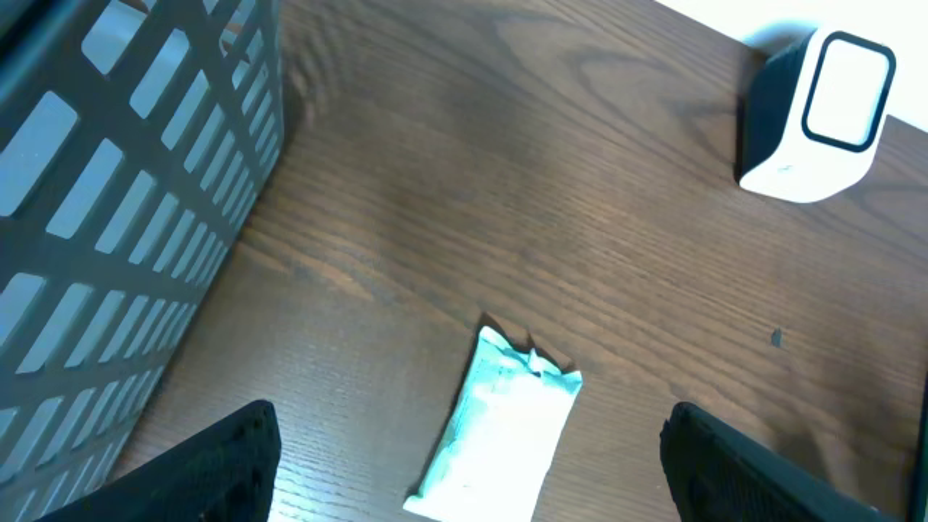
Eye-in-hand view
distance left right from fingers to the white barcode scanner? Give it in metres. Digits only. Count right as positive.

0.276

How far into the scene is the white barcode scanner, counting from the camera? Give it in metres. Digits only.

0.371

